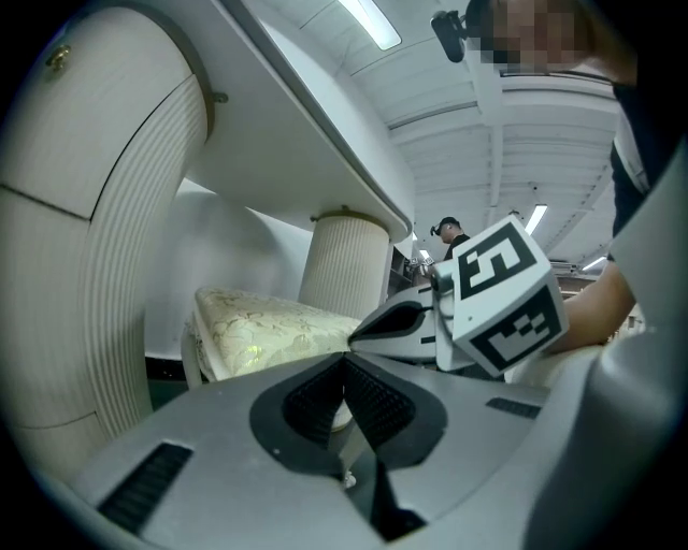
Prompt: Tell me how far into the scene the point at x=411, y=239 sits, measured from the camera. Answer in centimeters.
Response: 209.6 cm.

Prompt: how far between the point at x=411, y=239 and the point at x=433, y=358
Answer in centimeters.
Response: Somewhere around 224.1 cm.

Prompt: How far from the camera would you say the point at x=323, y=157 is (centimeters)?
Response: Somewhere near 29.1 cm.

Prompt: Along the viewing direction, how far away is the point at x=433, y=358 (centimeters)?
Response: Depth: 10.7 cm.

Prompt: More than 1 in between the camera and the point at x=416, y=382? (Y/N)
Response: Y.

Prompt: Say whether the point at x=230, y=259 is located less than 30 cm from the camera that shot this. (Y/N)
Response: N.

